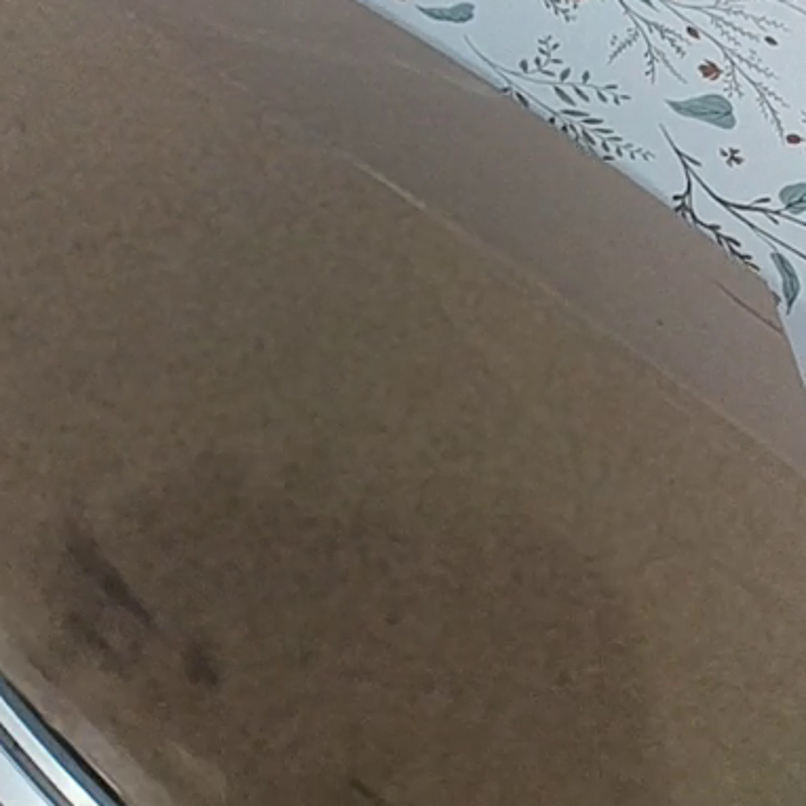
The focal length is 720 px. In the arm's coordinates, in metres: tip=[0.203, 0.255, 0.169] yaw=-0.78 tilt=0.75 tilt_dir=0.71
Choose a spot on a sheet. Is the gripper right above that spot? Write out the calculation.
Sheet: at (752, 13)
Going straight down, the gripper lands at: (433, 614)
Offset right in the image ~ 0.172 m
Offset up in the image ~ 0.278 m
Image right, in the arm's axes = (cos(yaw), sin(yaw)) = (cos(-0.78), sin(-0.78)) = (0.711, -0.703)
Image up, in the arm's axes = (-sin(yaw), cos(yaw)) = (0.703, 0.711)
Move = offset right * image right + offset up * image up = 0.172 * (0.711, -0.703) + 0.278 * (0.703, 0.711) = (0.318, 0.077) m
New position = tip + move = (0.203, 0.255) + (0.318, 0.077) = (0.521, 0.332) m
Length of the move = sqrt(0.318**2 + 0.077**2) = 0.327 m
Lined up (within 0.02 m)? 0.327 >= 0.02, so no
